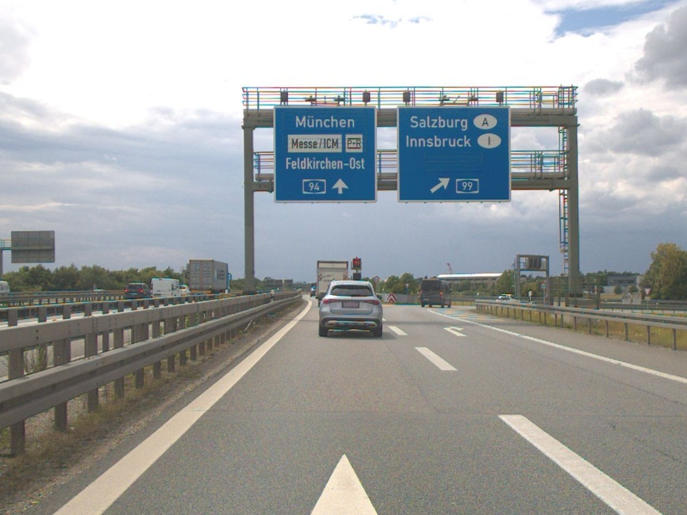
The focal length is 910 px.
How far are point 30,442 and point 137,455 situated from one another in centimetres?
129

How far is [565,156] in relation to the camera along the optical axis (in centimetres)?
4308

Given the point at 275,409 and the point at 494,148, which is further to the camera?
the point at 494,148

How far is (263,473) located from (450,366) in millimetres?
10506

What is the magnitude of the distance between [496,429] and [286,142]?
33547mm

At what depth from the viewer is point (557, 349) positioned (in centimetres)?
2255

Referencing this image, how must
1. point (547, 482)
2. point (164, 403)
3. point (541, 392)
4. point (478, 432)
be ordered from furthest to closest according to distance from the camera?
point (541, 392) > point (164, 403) > point (478, 432) > point (547, 482)

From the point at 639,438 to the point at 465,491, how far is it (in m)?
3.20

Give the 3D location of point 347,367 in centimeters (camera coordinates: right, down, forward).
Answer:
(7, 196, 1692)

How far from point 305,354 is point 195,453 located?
11678mm

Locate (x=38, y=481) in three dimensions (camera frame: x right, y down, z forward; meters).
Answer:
(-2.36, 1.65, 7.03)

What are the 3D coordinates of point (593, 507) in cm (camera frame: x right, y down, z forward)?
(174, 165, 623)

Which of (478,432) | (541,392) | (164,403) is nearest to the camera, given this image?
(478,432)

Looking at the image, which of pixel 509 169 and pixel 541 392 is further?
pixel 509 169

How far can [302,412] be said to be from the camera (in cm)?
1076

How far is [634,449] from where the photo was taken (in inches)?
334

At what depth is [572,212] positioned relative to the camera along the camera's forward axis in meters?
42.9

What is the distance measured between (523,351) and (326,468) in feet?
48.2

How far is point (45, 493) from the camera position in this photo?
6.62m

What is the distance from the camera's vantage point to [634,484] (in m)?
6.93

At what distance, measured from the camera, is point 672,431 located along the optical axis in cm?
948

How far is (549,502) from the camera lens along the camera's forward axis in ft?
20.9

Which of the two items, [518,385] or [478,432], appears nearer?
[478,432]
